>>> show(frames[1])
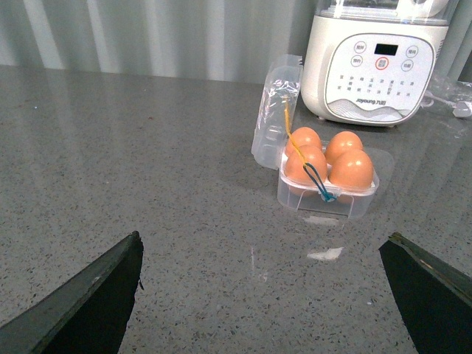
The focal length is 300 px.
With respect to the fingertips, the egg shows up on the right side of the frame.
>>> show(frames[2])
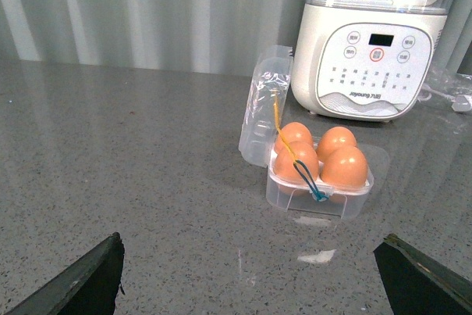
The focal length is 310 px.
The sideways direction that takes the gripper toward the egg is right.
